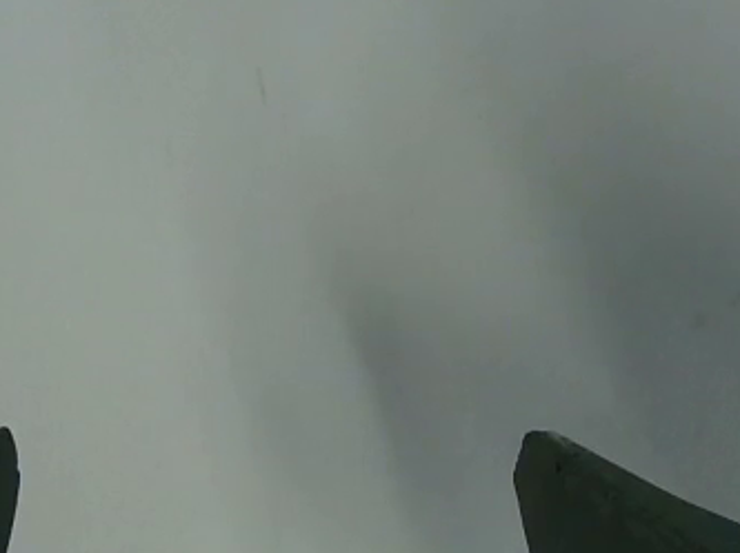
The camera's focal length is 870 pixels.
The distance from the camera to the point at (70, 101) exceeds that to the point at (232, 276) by 47 millimeters.
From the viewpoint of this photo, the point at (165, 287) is 274 millimeters away.
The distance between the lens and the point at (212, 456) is 259 millimeters.
